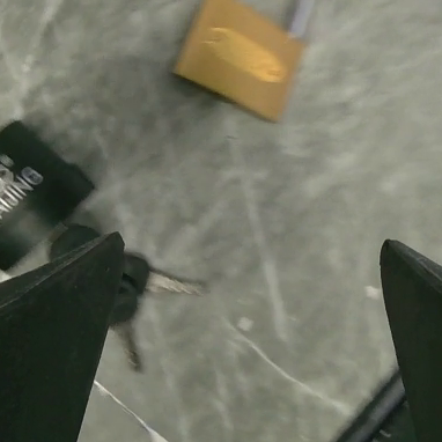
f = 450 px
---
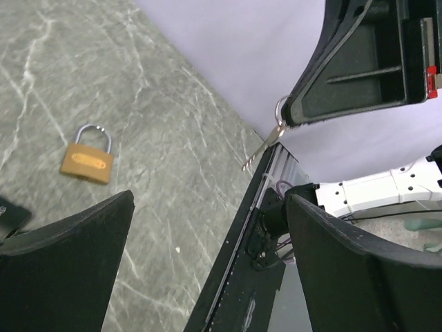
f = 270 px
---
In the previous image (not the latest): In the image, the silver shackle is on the right.
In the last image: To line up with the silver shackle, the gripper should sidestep left.
